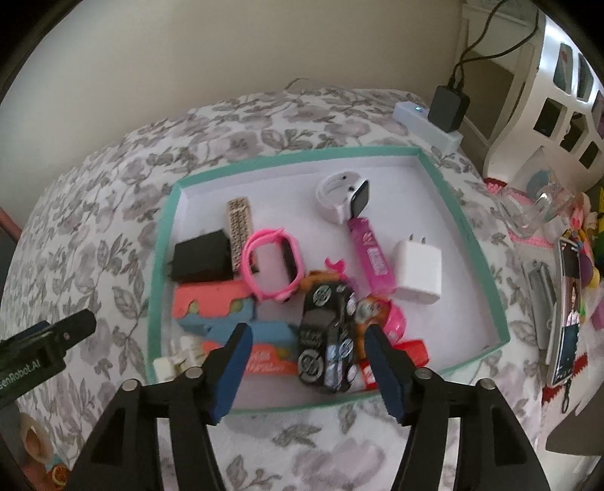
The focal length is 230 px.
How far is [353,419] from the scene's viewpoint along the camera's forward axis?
0.14 meters

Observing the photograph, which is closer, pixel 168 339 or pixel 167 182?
pixel 168 339

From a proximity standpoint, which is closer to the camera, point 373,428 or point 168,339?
point 373,428

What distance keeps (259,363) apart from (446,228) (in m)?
0.22

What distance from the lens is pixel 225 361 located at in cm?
8.1

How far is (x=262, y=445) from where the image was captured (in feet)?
0.46

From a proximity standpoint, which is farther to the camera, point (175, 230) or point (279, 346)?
point (175, 230)

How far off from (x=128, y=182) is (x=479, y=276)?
490mm

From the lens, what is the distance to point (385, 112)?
32.1cm

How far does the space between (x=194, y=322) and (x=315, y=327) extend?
98 mm

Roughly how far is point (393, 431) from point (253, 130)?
0.40 m

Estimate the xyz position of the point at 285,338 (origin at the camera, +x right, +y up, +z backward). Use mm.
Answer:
(-13, -46, -143)

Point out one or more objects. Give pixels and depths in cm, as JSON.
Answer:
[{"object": "looped strap", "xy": [273, 264], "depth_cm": 20.3}, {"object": "pink tube", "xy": [372, 257], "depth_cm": 17.4}, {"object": "white charger", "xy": [417, 270], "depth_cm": 16.4}, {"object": "white watch", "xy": [345, 198], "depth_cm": 19.2}, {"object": "black plug adapter", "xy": [202, 257], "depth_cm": 17.8}]

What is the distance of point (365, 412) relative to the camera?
0.15 meters

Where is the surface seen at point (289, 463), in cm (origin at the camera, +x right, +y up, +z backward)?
(-1.3, -15.2, -13.0)

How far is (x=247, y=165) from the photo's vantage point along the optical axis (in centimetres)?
22.9

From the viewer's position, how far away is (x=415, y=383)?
6.6 cm

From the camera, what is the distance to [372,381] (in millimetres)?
140
